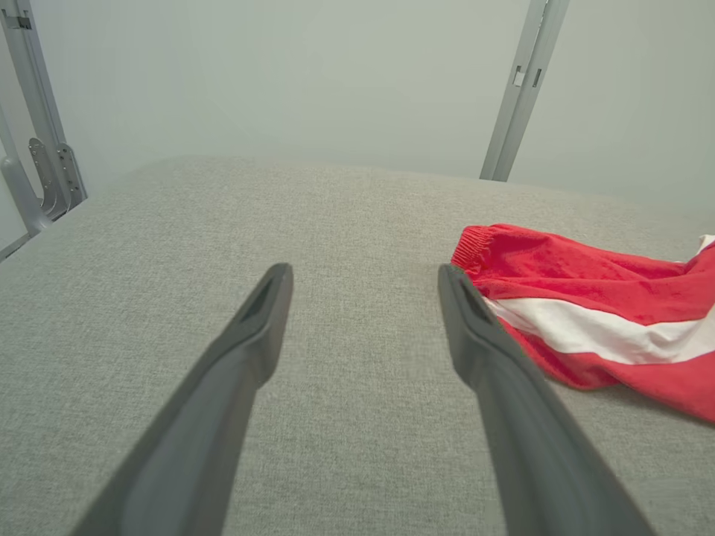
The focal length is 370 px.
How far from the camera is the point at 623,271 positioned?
0.259 metres

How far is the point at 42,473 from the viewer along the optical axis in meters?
0.162

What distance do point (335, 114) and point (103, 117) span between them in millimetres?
463

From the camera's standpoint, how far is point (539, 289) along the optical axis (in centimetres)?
23.1

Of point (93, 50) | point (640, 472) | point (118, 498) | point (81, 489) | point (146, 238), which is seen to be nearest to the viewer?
point (118, 498)

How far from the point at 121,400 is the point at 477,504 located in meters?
0.189

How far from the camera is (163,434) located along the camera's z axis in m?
0.061

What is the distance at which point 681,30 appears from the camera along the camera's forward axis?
579mm

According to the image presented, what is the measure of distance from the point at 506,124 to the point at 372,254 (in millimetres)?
547

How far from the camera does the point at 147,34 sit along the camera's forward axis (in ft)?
1.997

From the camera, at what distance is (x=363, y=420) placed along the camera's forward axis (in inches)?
7.85

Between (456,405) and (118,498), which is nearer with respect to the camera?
(118,498)

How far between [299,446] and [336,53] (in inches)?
25.70

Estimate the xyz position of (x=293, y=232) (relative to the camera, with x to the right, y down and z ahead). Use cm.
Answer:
(-5.6, -3.1, 32.2)

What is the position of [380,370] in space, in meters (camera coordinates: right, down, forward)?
(0.014, 0.062, 0.222)

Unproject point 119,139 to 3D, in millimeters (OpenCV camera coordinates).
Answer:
(-486, -263, 722)

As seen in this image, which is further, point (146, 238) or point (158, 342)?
point (146, 238)

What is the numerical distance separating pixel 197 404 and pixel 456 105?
0.733m

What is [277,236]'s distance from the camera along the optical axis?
1.035ft

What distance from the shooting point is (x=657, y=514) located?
0.178m

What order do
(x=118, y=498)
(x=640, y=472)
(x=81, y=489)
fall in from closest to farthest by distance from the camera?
1. (x=118, y=498)
2. (x=81, y=489)
3. (x=640, y=472)

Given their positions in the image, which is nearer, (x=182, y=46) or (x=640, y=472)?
(x=640, y=472)

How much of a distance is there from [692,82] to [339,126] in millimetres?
650
